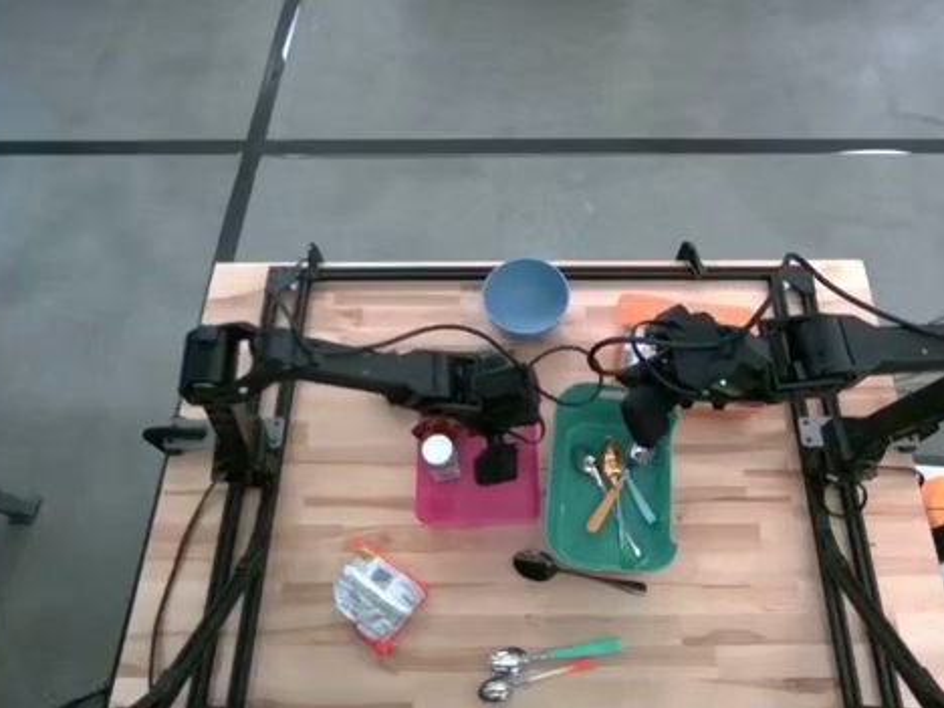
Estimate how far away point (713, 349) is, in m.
0.597
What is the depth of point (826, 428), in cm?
92.3
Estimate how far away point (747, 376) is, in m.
0.602
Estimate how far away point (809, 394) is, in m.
0.599
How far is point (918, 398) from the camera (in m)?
0.791
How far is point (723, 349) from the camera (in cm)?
59.1
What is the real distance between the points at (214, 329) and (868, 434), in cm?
83.3
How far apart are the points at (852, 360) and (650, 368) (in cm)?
21.1
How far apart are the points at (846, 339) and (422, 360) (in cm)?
45.9
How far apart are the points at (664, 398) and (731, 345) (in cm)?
13.6
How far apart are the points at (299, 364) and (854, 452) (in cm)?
72.5
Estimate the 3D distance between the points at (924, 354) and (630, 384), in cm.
30.4
